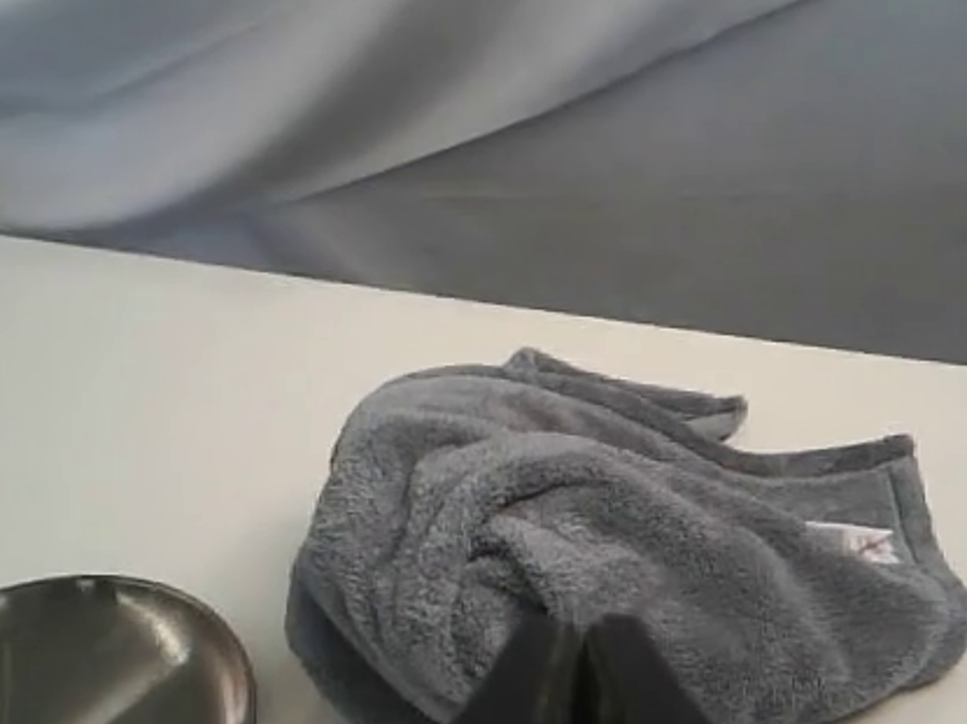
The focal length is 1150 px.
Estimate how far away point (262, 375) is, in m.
0.75
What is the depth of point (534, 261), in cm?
128.2
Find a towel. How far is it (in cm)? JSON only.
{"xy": [497, 497], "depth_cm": 44.4}
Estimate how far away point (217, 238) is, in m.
1.47
